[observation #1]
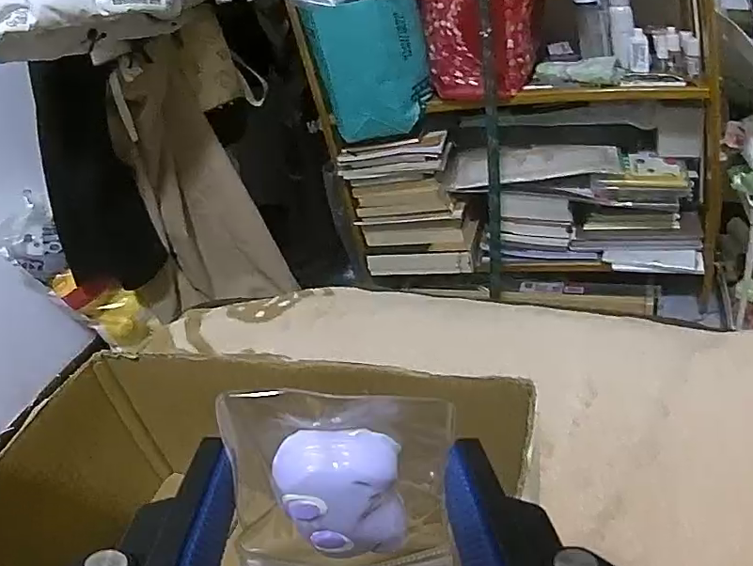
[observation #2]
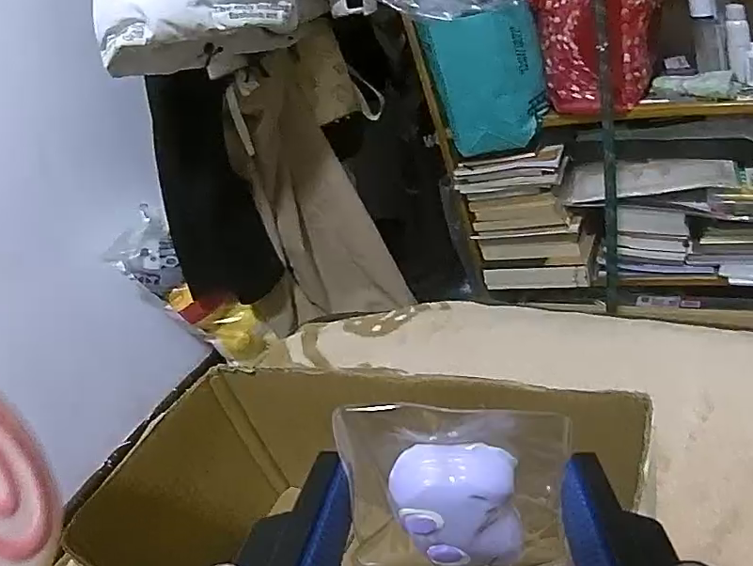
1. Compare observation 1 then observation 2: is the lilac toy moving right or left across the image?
Right.
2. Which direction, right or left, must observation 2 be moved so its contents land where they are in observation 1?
Left.
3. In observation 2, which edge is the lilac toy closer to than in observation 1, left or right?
Right.
